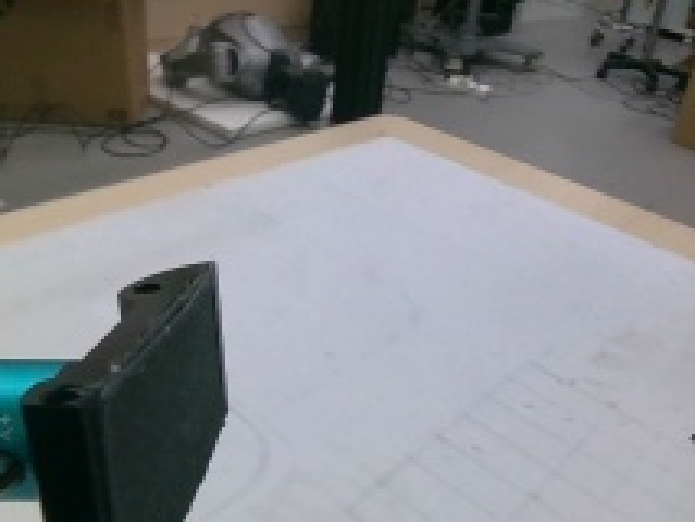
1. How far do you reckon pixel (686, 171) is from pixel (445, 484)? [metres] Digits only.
2.51
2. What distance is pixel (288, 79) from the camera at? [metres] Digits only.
2.43
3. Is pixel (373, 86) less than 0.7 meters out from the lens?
no
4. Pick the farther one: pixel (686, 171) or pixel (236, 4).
pixel (236, 4)
